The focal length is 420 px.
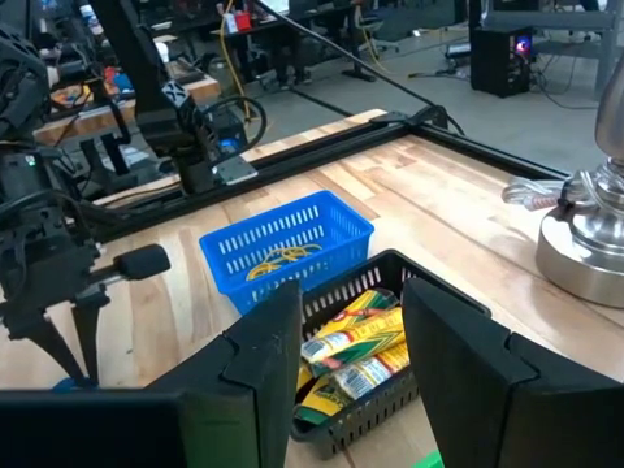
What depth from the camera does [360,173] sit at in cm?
64.0

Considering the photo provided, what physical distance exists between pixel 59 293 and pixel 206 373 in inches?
11.66

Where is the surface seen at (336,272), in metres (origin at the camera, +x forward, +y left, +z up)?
(0.399, -0.023, -0.036)

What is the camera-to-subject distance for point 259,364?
2.62 inches

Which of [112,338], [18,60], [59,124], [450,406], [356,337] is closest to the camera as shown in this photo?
[450,406]

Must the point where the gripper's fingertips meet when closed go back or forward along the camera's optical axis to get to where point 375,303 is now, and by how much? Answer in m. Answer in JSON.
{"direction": "forward", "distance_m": 0.224}

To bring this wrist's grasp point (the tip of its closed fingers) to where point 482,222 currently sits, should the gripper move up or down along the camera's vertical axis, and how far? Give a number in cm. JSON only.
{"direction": "up", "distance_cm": 3.0}

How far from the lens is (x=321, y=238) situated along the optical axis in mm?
494

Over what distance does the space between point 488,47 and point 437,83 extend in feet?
2.137

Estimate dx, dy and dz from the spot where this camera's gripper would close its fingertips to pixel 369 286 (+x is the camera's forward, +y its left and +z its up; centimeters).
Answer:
(25.4, -3.7, -2.7)

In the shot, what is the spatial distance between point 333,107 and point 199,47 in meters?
1.291

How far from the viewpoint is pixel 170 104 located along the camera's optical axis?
0.551 metres

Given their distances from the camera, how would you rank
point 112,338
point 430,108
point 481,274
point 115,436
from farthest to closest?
1. point 430,108
2. point 112,338
3. point 481,274
4. point 115,436

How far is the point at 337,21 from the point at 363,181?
4.395 meters

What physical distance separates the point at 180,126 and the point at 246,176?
0.421ft

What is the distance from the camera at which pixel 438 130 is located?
0.690 metres

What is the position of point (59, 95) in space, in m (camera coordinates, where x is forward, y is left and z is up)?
(1.556, 0.925, 0.507)

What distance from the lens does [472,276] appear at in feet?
1.309

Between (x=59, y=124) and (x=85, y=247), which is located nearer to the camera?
(x=85, y=247)

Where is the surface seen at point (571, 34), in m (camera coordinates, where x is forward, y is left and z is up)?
(3.082, -1.928, 1.483)

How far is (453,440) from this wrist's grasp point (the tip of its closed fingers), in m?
0.040

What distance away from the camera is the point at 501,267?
0.401 metres

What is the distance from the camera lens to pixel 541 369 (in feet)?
0.199

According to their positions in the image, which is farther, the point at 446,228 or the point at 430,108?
the point at 430,108

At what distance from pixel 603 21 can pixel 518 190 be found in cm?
311.1

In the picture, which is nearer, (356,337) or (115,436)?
(115,436)

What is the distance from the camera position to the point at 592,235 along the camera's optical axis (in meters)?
0.347
